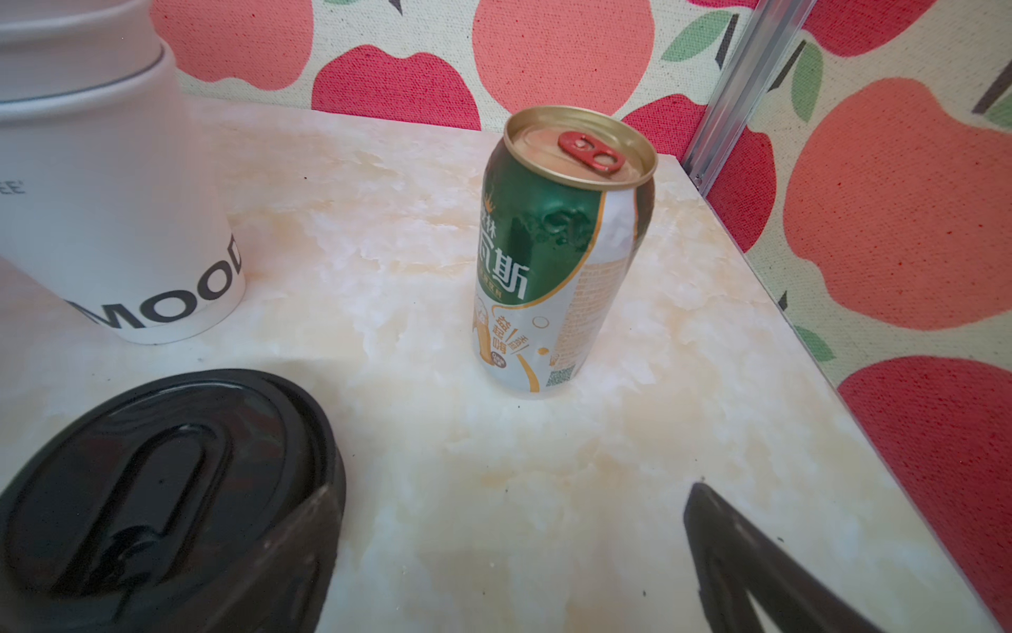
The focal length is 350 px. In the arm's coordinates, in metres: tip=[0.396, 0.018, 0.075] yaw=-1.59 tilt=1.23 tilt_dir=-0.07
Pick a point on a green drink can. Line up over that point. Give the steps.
Green drink can: pixel (552, 257)
Spot straight below the gripper: (484, 556)
Error right in the picture ≈ 0.012 m
Error up in the picture ≈ 0.064 m
Picture right, in the arm's axes = (cos(yaw), sin(yaw)) = (cos(-1.59), sin(-1.59)) = (-0.019, -1.000)
Picture up, in the arm's axes = (-sin(yaw), cos(yaw)) = (1.000, -0.019)
Move = error right · picture right + error up · picture up = 0.012 · (-0.019, -1.000) + 0.064 · (1.000, -0.019) = (0.064, -0.013) m
New position = tip + move = (0.396, 0.018) + (0.064, -0.013) = (0.460, 0.005) m
Distance to move = √(0.064² + (-0.013)²) = 0.065 m
Lined up before moving (within 0.02 m)? 0.065 ≥ 0.02, so no
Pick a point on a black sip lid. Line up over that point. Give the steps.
Black sip lid: pixel (164, 481)
Spot straight below the gripper: (484, 556)
Error right in the picture ≈ -0.101 m
Error up in the picture ≈ 0.009 m
Picture right, in the arm's axes = (cos(yaw), sin(yaw)) = (cos(-1.59), sin(-1.59)) = (-0.019, -1.000)
Picture up, in the arm's axes = (-sin(yaw), cos(yaw)) = (1.000, -0.019)
Move = error right · picture right + error up · picture up = -0.101 · (-0.019, -1.000) + 0.009 · (1.000, -0.019) = (0.011, 0.101) m
New position = tip + move = (0.396, 0.018) + (0.011, 0.101) = (0.407, 0.119) m
Distance to move = √(0.011² + 0.101²) = 0.102 m
Lined up before moving (within 0.02 m)? 0.102 ≥ 0.02, so no
